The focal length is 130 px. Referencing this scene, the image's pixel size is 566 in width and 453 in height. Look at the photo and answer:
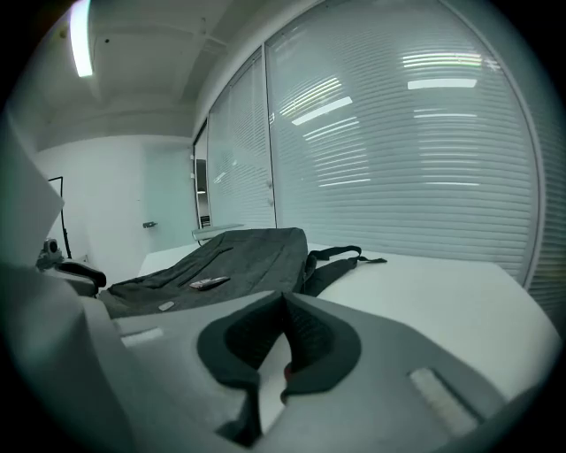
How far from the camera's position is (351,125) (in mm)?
385

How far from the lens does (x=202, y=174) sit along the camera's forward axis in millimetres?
2148

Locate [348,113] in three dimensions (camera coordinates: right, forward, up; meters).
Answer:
(0.241, 0.380, 0.421)

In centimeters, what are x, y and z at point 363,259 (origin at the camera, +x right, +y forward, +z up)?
(22.1, 33.3, -9.3)

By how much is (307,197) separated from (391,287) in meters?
0.457

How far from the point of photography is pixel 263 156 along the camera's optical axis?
2.354 feet

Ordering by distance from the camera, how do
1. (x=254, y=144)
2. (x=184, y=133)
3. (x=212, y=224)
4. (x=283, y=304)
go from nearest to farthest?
1. (x=283, y=304)
2. (x=254, y=144)
3. (x=212, y=224)
4. (x=184, y=133)

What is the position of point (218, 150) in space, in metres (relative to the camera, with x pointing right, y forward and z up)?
(-0.656, 1.169, 0.766)

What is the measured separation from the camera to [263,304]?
0.272 feet

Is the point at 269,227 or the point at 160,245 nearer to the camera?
the point at 269,227

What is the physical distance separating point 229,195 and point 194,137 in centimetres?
183.2

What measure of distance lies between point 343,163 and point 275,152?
0.376m

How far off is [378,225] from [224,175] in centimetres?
123.1

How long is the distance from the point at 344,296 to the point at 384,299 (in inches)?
2.88

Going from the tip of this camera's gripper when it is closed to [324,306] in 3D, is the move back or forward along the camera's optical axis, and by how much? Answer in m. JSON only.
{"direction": "back", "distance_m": 0.027}

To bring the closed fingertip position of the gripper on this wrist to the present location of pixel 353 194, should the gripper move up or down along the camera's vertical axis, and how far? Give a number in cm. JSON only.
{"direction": "up", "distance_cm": 16.8}

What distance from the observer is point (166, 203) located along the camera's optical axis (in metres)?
1.772

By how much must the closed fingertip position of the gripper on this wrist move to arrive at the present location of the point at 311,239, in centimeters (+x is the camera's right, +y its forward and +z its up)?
(13.4, 48.4, -0.6)

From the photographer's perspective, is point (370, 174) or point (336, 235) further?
point (336, 235)

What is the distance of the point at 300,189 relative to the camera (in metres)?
0.591

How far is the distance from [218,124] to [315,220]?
1.476m

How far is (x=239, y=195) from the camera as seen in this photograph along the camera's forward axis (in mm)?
967

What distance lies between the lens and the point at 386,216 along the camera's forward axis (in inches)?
14.67

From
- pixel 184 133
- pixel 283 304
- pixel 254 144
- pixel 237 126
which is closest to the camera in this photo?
pixel 283 304

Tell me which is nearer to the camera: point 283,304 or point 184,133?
point 283,304

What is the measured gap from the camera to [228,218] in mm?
1163

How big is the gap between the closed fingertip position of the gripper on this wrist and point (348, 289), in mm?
197
